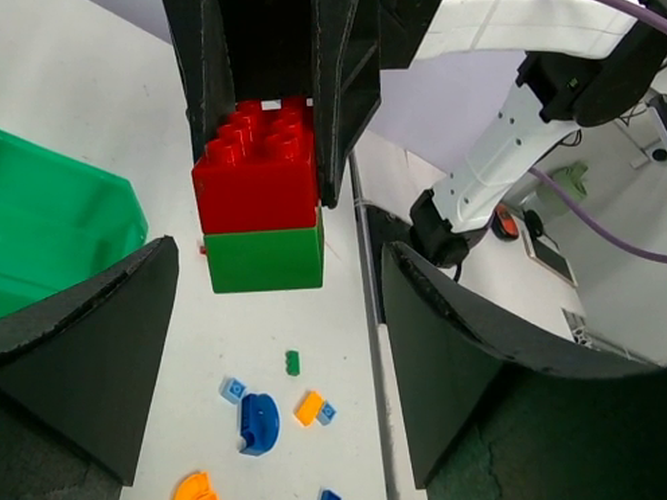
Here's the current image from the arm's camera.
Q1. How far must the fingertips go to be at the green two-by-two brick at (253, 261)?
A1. 0.3 in.

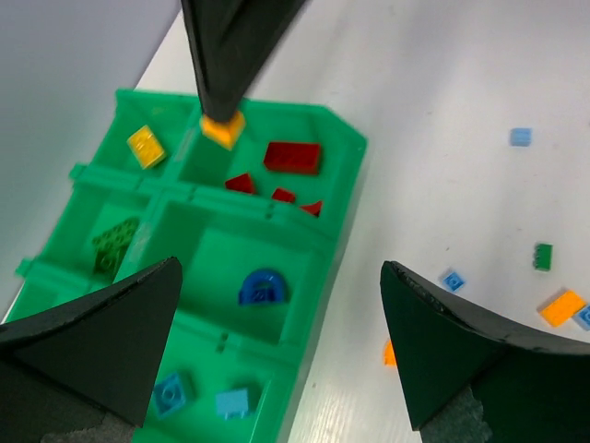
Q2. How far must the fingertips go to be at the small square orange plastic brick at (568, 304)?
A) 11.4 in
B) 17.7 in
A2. A

